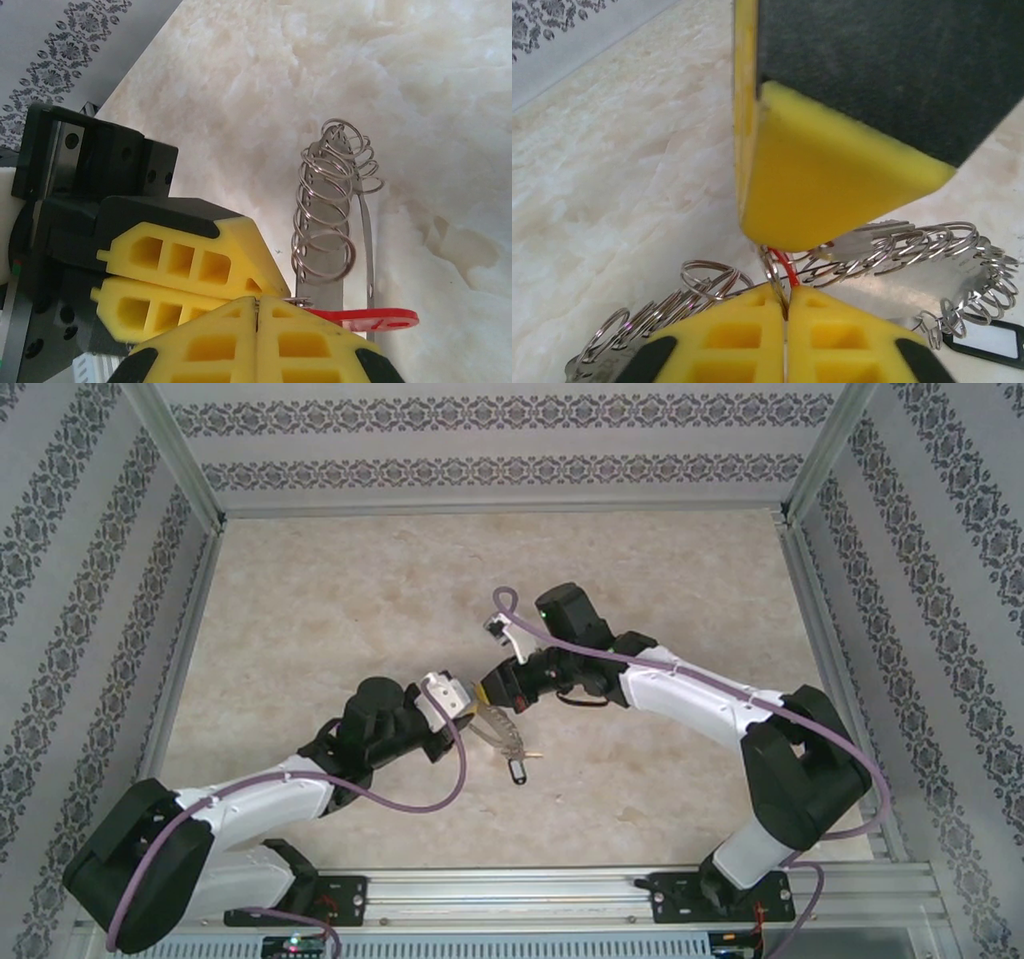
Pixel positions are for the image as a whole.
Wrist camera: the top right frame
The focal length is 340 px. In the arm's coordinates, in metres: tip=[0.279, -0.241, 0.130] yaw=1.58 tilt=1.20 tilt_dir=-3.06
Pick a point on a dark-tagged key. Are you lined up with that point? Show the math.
Dark-tagged key: pixel (994, 345)
Spot straight below the gripper: (786, 302)
Error right in the picture ≈ 0.089 m
Error up in the picture ≈ 0.017 m, after correcting for the viewing angle (in raw pixels, the point is below the landing spot)
Picture right, in the arm's axes = (cos(yaw), sin(yaw)) = (cos(1.58), sin(1.58)) = (-0.009, 1.000)
Picture up, in the arm's axes = (-sin(yaw), cos(yaw)) = (-1.000, -0.009)
Move = error right × picture right + error up × picture up = 0.089 × (-0.009, 1.000) + 0.017 × (-1.000, -0.009) = (-0.018, 0.089) m
Target = tip + move = (0.279, -0.241) + (-0.018, 0.089) = (0.261, -0.152) m
Length of the move = √((-0.018)² + 0.089²) = 0.091 m
Lined up (within 0.02 m)? 0.091 ≥ 0.02, so no
